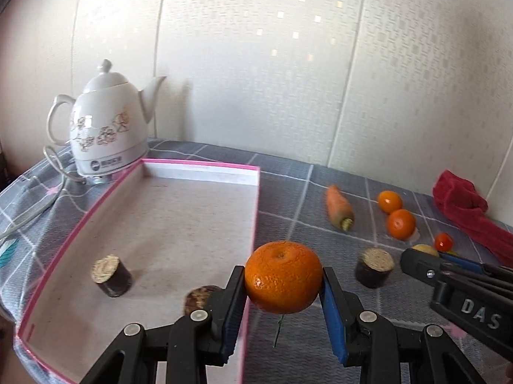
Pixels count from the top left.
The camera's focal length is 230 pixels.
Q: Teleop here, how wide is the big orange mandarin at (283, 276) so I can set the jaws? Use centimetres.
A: Roughly 3.6 centimetres
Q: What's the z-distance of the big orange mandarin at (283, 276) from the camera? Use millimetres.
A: Roughly 97 millimetres
